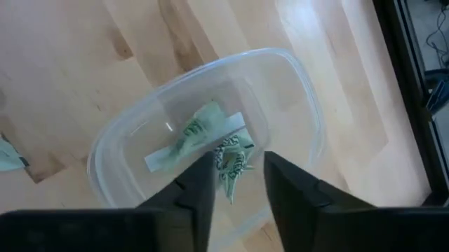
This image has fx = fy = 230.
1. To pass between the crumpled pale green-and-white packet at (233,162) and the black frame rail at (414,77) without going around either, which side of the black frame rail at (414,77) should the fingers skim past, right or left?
left
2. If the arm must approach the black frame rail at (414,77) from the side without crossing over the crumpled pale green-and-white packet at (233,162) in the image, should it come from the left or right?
right
